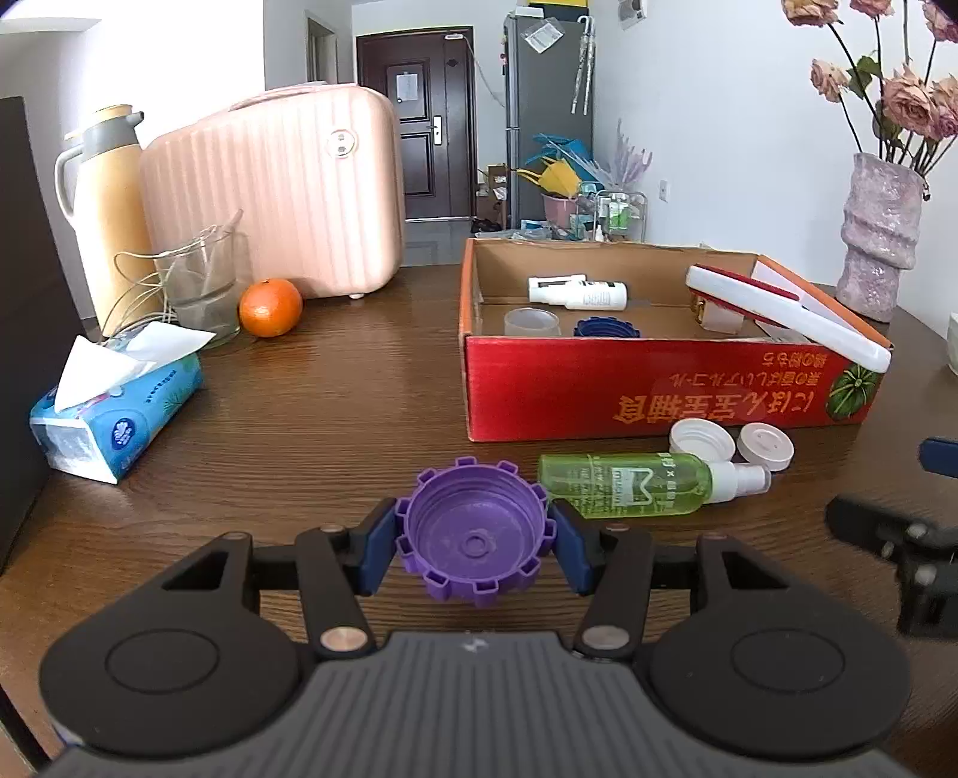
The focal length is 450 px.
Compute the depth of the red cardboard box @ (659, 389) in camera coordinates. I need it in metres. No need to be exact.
around 0.25 metres

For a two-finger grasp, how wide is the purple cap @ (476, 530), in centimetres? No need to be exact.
around 5 centimetres

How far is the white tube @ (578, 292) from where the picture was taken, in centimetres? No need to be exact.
around 42 centimetres

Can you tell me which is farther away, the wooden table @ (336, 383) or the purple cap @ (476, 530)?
the wooden table

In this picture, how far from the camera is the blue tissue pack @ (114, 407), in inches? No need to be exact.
around 9 inches

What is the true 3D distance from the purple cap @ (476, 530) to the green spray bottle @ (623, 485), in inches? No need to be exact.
around 3 inches

